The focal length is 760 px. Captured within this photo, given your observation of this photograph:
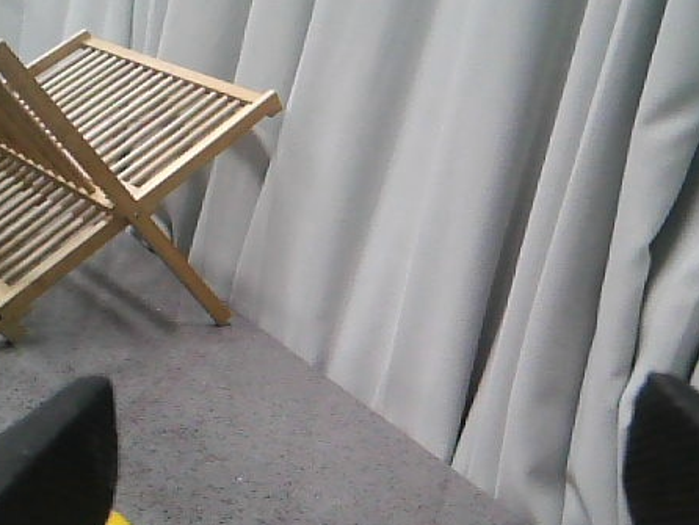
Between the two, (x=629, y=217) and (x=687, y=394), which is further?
(x=629, y=217)

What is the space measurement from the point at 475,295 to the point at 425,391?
108 mm

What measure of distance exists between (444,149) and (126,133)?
15.84 inches

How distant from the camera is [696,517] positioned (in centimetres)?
9.7

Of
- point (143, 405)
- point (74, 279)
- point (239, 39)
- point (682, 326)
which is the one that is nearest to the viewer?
point (682, 326)

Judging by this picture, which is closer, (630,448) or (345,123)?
(630,448)

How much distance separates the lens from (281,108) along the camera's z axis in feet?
2.832

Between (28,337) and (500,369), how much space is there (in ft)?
1.485

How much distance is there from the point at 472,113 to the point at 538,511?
1.131ft

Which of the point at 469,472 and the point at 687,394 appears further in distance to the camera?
the point at 469,472

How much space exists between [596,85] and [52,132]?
0.462m

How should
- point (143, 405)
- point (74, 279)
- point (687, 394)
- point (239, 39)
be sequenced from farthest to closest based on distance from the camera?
point (239, 39) > point (74, 279) > point (143, 405) > point (687, 394)

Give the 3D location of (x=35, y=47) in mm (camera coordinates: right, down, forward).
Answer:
(-581, -399, 1443)

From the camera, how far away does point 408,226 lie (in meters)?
0.780

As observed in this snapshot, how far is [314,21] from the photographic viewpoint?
83.2 centimetres

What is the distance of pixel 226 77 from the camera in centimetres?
102.0

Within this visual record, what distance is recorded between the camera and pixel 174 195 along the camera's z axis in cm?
104.8

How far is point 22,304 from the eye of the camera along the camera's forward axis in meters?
0.730

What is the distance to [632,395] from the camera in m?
0.550

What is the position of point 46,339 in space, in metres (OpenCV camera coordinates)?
(-0.295, 0.074, 0.773)

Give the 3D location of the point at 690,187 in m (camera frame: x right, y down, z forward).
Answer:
(0.248, -0.055, 0.547)

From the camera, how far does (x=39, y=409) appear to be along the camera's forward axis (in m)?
0.103

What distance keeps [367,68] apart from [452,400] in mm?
347
